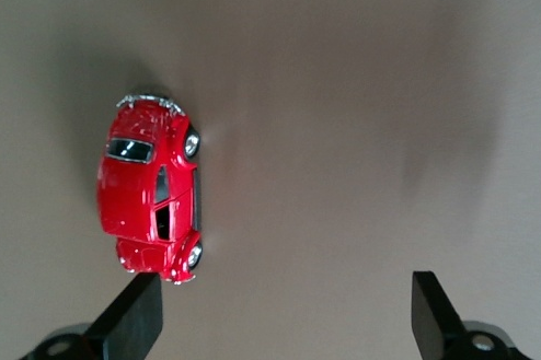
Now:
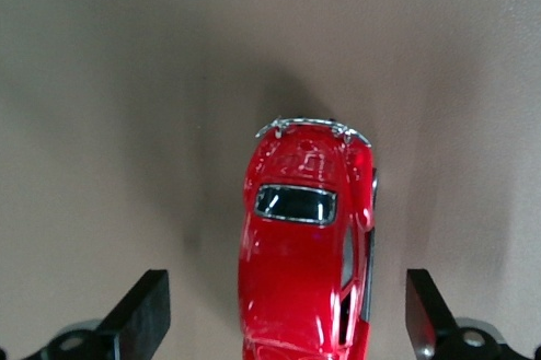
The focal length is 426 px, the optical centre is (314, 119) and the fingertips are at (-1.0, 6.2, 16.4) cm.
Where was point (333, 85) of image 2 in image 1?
[168, 72]
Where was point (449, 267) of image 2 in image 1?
[247, 193]
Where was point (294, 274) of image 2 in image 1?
[129, 191]
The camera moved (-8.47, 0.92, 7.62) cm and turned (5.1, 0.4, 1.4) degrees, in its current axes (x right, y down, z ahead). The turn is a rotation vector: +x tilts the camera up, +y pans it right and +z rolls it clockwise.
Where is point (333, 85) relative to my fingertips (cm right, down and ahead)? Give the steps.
Match in image 1: (168, 72)
Lens distortion: small
Corrected for the turn = (168, 72) rotated by (-5.1, -0.4, -1.4) degrees = (165, 114)
Disparity in x = 165 - 333 = -168 px
Pixels from centre = 165 - 314 = -149 px
Depth = (focal length * move right - pixels from centre * move ahead) / disparity = (426 * (-8.47) - (-149) * 7.62) / (-168) = (-3608.22 - (-1135.38)) / (-168) = -2472.84 / (-168) = 14.7 cm
Right of the camera = (x - centre x) * depth / focal length = (333 - 314) * 14.7 / 426 = 0.7 cm
Down from the camera = (y - centre y) * depth / focal length = (85 - 119) * 14.7 / 426 = -1.2 cm
Offset = (right, down, depth) - fingertips = (0.7, -1.2, 14.7) - (-1.0, 6.2, 16.4) = (1.7, -7.4, -1.7) cm
If I closed now, would that point be between the fingertips? no
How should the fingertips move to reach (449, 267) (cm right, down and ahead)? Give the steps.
Match in image 1: (247, 193)
Lens distortion: small
Corrected for the turn = (247, 193) rotated by (-5.1, -0.4, -1.4) degrees = (245, 235)
Disparity in x = 245 - 449 = -204 px
Pixels from centre = 245 - 314 = -69 px
Depth = (focal length * move right - pixels from centre * move ahead) / disparity = (426 * (-8.47) - (-69) * 7.62) / (-204) = (-3608.22 - (-525.78)) / (-204) = -3082.44 / (-204) = 15.1 cm
Right of the camera = (x - centre x) * depth / focal length = (449 - 314) * 15.1 / 426 = 4.8 cm
Down from the camera = (y - centre y) * depth / focal length = (267 - 119) * 15.1 / 426 = 5.2 cm
Offset = (right, down, depth) - fingertips = (4.8, 5.2, 15.1) - (-1.0, 6.2, 16.4) = (5.8, -1.0, -1.3) cm
If I closed now, would that point be between the fingertips? no
